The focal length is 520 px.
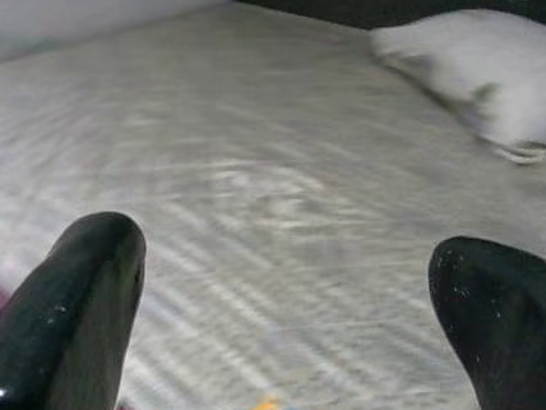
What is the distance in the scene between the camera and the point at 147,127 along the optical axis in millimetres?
986

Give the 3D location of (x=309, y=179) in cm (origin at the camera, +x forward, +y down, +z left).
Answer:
(85.5, -4.2, -5.9)

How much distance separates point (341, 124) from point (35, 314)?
0.997 metres

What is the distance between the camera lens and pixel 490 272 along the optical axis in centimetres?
8.3

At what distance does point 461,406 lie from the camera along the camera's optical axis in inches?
20.26

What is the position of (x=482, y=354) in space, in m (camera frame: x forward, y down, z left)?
(0.086, 0.025, -0.034)

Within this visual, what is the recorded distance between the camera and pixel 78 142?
0.931 meters

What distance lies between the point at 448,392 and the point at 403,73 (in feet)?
2.970

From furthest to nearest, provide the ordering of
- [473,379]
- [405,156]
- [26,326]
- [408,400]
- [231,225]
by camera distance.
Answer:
[405,156]
[231,225]
[408,400]
[473,379]
[26,326]

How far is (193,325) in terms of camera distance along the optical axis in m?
0.586

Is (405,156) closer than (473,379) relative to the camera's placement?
No

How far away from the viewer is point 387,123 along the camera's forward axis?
3.441 feet

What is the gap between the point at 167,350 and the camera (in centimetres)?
55.6

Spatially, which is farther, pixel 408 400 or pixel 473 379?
pixel 408 400

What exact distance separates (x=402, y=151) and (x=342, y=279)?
0.379m

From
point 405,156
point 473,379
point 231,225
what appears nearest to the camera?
point 473,379

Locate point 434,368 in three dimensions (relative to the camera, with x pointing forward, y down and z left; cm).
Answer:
(55.1, 17.3, -17.1)

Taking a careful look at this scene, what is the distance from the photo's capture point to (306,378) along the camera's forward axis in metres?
0.533

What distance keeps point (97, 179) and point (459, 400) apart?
0.609m

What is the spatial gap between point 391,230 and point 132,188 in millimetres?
399

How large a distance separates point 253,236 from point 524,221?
0.412 metres

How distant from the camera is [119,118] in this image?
1014mm

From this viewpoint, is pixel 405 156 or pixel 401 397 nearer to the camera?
pixel 401 397
